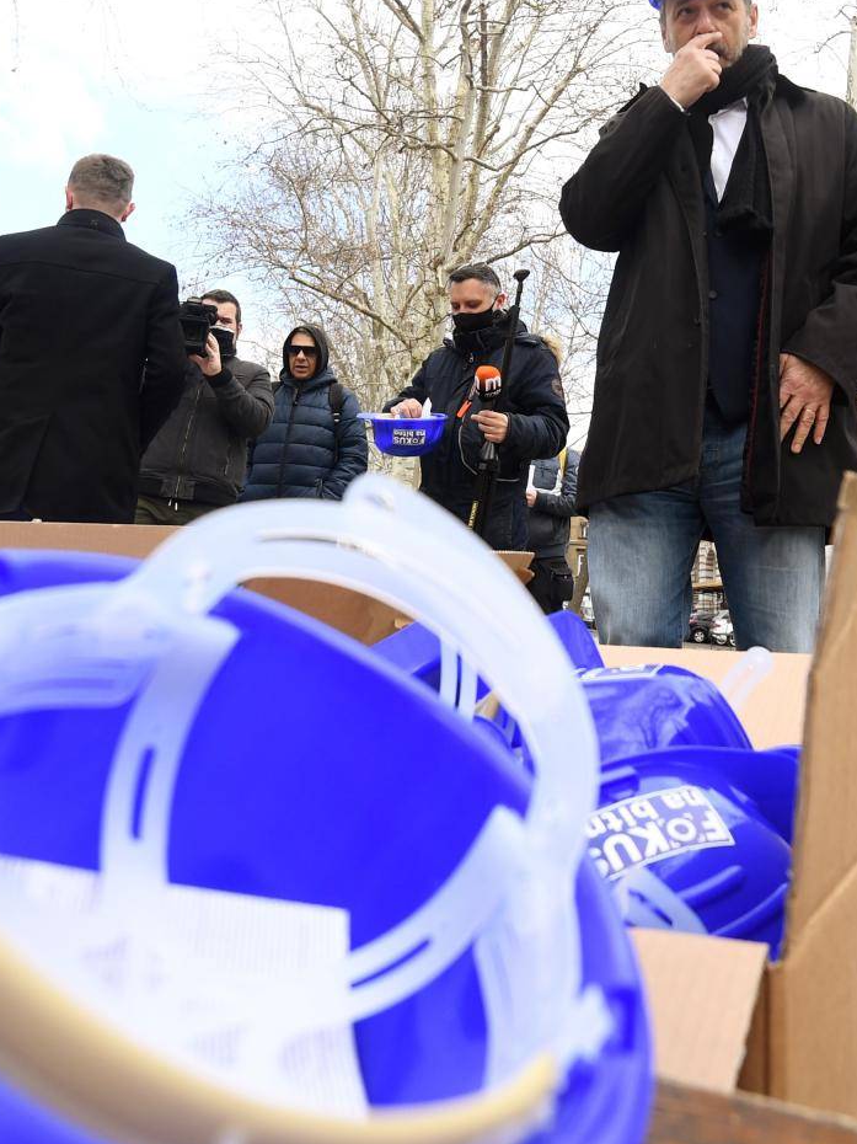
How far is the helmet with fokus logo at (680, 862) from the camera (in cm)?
84.9
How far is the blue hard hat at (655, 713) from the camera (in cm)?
114.4
